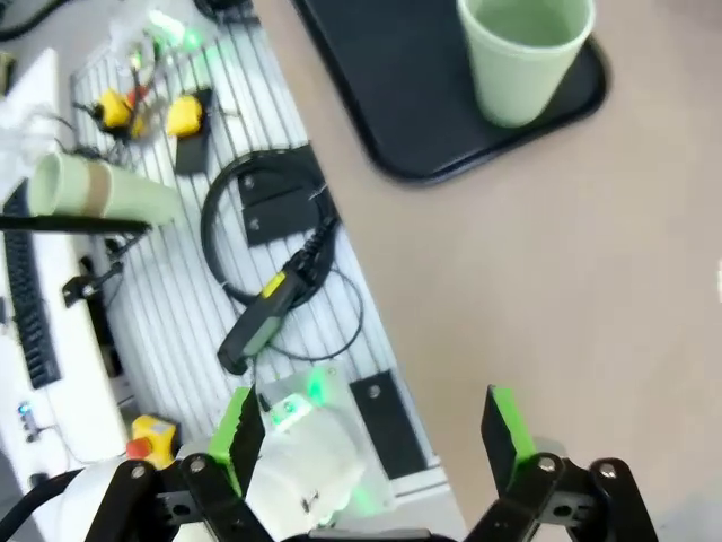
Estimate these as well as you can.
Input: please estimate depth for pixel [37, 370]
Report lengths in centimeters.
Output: Somewhere near 64.1 centimeters.
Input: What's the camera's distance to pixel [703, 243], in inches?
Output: It's about 12.1 inches away.
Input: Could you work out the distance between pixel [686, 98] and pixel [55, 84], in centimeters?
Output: Roughly 111.9 centimeters.
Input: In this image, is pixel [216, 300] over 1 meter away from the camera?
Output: No
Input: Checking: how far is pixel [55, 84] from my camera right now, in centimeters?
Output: Somewhere near 65.1 centimeters.
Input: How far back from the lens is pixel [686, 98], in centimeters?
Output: Pixel [686, 98] sits about 30.1 centimeters away.
